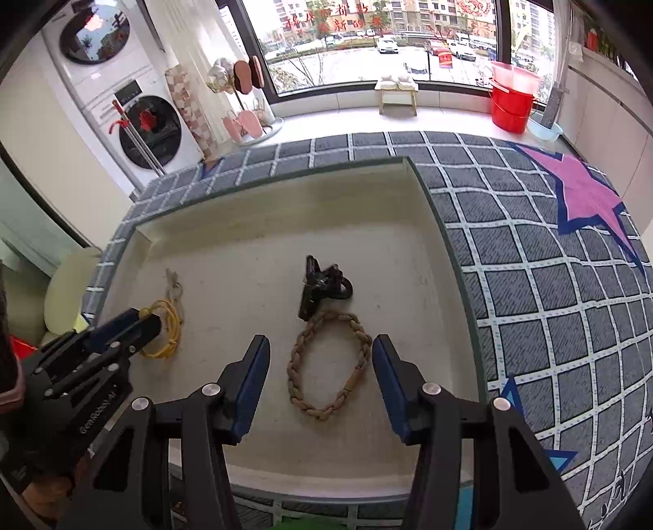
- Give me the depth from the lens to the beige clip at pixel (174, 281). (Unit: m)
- 0.199 m
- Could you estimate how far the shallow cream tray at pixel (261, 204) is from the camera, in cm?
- 19.9 cm
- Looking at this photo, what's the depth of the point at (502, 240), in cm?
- 15.1 cm
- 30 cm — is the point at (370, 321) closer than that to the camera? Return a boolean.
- true
